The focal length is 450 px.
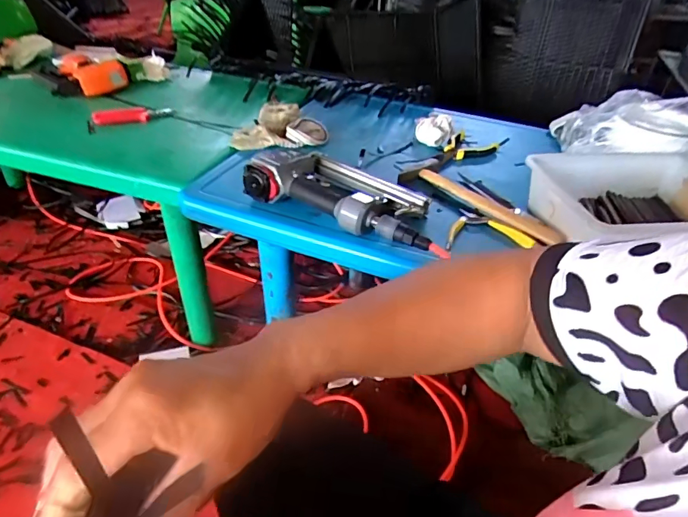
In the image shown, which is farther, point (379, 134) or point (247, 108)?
point (247, 108)

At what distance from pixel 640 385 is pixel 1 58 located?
141.5 cm

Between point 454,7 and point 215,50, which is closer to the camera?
point 215,50

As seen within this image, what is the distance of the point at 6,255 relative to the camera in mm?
1318

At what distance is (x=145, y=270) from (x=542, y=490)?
1.130 meters

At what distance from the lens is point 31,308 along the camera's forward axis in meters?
1.151

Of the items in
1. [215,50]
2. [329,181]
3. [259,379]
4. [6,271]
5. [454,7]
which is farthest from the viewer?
[454,7]

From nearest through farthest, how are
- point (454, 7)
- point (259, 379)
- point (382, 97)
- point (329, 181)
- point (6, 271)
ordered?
point (259, 379), point (329, 181), point (382, 97), point (6, 271), point (454, 7)

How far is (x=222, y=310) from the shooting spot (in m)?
1.186

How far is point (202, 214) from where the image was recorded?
0.669 meters

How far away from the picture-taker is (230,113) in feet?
3.484

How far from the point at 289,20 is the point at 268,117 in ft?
1.670

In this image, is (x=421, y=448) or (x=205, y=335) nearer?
(x=421, y=448)

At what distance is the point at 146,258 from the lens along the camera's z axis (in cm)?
132.0

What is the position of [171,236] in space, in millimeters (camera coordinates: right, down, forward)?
(-344, -45, 902)

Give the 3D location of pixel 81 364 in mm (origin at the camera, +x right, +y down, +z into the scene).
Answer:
(-594, 239, 1023)

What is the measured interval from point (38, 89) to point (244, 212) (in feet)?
2.173

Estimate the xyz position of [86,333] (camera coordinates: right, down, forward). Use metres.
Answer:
(-0.630, 0.184, 1.104)

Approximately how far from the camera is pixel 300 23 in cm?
131.2

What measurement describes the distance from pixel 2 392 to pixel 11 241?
1.990 ft

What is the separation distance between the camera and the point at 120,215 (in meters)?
1.508

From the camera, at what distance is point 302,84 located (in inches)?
42.07

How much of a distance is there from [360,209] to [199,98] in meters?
0.734
